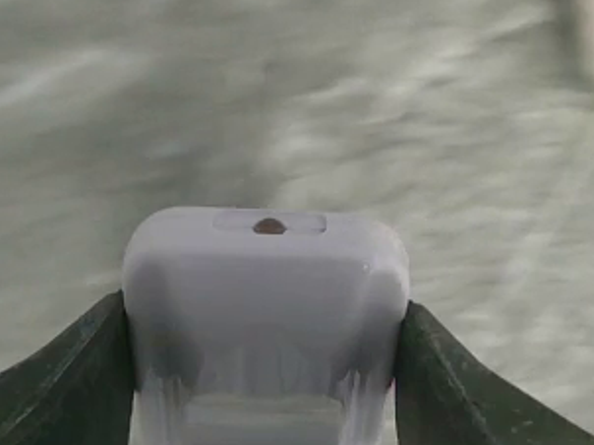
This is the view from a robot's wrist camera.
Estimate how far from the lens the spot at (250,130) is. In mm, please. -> Approx. 255 mm.
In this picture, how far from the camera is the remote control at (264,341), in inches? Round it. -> Approx. 5 in.
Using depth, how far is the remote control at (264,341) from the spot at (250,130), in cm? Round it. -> Approx. 13 cm.
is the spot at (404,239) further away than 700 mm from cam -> No.
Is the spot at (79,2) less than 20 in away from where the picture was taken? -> Yes.
